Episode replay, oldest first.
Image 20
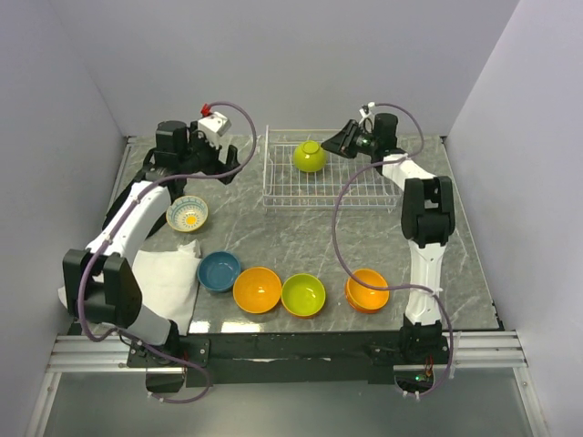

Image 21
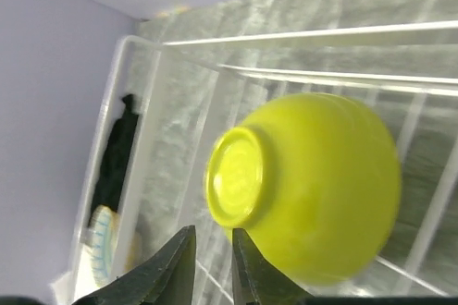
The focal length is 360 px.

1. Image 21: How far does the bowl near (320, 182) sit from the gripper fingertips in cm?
About 5.1 cm from the bowl near (320, 182).
